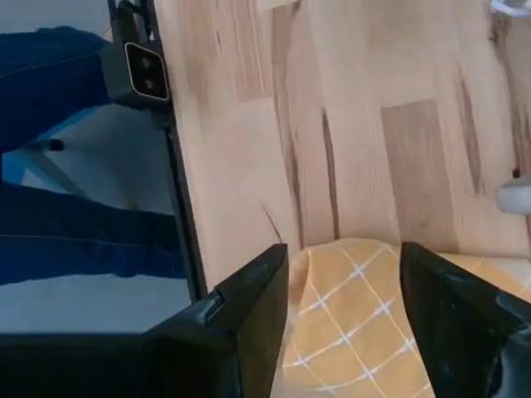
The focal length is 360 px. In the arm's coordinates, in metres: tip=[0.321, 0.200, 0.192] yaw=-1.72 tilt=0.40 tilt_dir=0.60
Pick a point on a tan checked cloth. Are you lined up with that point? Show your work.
Tan checked cloth: at (351, 357)
Going straight down, the gripper lands at: (393, 203)
Gap right in the image: about -0.021 m
Gap up in the image: about -0.099 m
Image right, in the arm's axes = (cos(yaw), sin(yaw)) = (cos(-1.72), sin(-1.72)) = (-0.149, -0.989)
Image up, in the arm's axes = (-sin(yaw), cos(yaw)) = (0.989, -0.149)
Move = gap right * image right + gap up * image up = -0.021 * (-0.149, -0.989) + (-0.099) * (0.989, -0.149) = (-0.095, 0.036) m
Target = tip + move = (0.321, 0.200) + (-0.095, 0.036) = (0.226, 0.236) m
Length of the move = sqrt((-0.095)^2 + 0.036^2) = 0.102 m
Lined up (within 0.02 m)? 0.102 >= 0.02, so no
